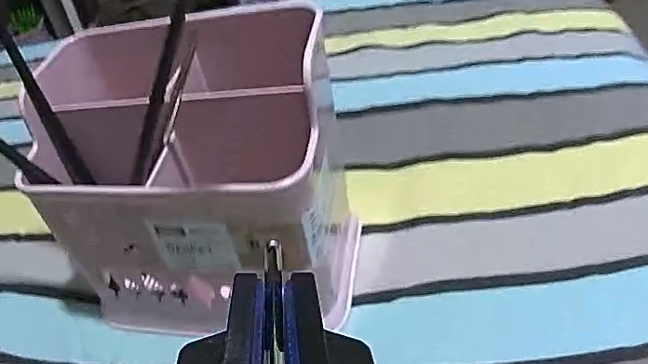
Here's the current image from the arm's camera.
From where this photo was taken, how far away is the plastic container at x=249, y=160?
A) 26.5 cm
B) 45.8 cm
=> A) 26.5 cm
